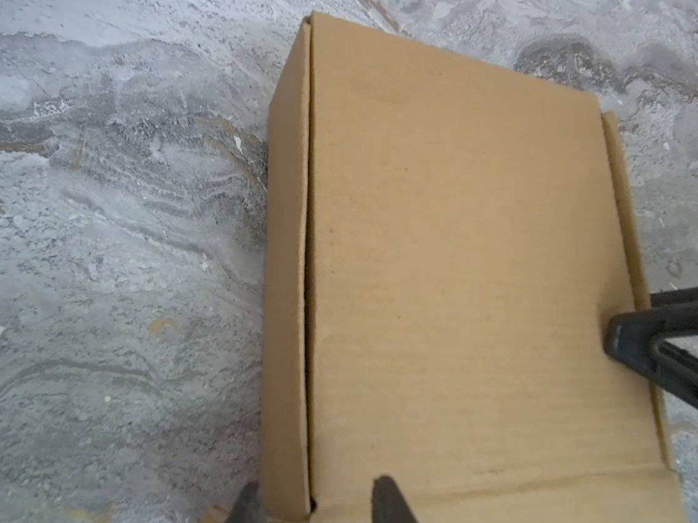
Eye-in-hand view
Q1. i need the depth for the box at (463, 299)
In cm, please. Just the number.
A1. 15.0

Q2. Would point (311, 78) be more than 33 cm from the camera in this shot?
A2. No

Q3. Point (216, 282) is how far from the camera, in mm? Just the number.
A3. 167

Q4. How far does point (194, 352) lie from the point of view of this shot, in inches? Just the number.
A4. 6.2

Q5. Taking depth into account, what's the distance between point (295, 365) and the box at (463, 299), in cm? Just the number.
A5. 6.4

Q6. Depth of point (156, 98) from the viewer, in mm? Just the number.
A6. 173

